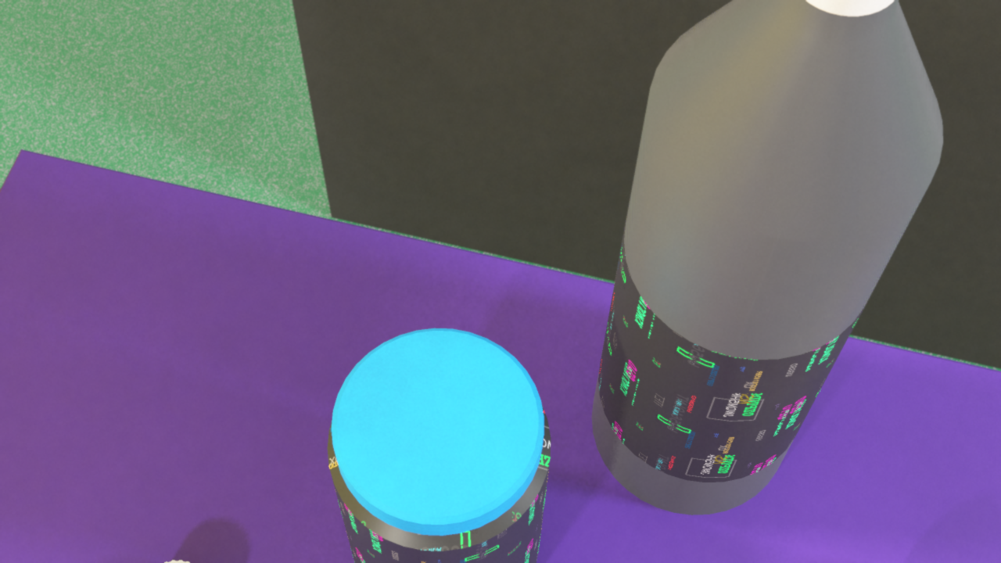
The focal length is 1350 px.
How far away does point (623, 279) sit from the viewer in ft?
1.563

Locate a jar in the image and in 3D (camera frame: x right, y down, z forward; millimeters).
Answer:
(440,453), at (-20, 58, 455)

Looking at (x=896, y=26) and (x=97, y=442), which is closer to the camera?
(x=896, y=26)

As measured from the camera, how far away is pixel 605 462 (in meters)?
0.593

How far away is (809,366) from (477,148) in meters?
0.764

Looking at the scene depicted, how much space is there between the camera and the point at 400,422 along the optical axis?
1.509 feet

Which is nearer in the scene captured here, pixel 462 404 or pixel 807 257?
pixel 807 257

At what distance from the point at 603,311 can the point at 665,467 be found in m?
0.107

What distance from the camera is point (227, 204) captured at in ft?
2.161

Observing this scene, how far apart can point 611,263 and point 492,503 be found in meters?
0.881

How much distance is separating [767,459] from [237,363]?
0.795 feet

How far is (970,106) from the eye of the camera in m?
0.994

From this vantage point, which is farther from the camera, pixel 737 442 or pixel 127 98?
pixel 127 98

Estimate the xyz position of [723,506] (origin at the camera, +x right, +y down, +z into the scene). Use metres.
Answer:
(0.096, 0.097, 0.579)

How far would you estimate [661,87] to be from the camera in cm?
40.0

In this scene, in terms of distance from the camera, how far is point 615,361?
0.519 m

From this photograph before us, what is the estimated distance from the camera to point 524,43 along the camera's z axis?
3.477ft

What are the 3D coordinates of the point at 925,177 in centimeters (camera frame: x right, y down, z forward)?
(12.3, -3.0, 38.9)
